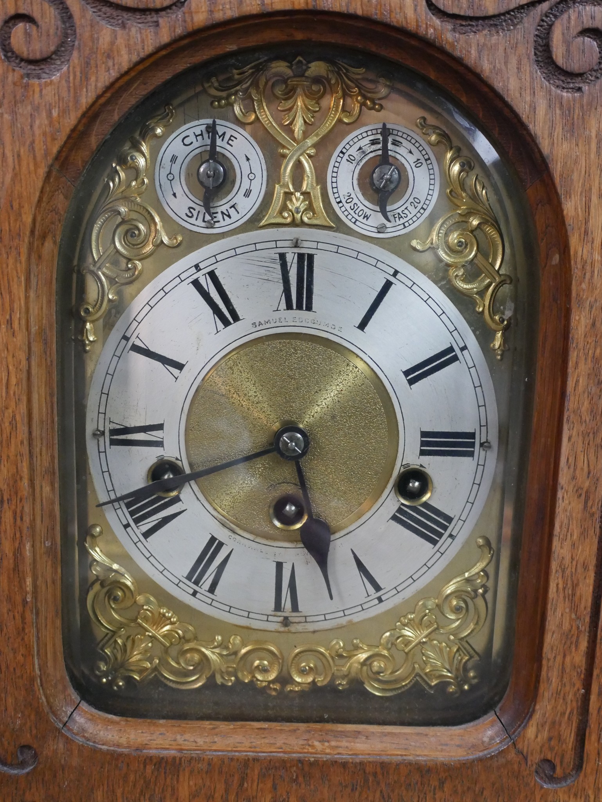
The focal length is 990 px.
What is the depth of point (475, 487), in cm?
41.0
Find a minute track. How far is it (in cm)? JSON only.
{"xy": [339, 326], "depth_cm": 40.5}
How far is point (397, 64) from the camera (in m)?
0.387
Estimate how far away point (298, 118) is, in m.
0.397
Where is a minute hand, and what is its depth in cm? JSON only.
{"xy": [182, 478], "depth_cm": 40.4}
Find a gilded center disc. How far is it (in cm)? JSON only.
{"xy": [306, 404], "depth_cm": 40.8}
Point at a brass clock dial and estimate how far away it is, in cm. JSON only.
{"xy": [295, 399], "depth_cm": 40.8}
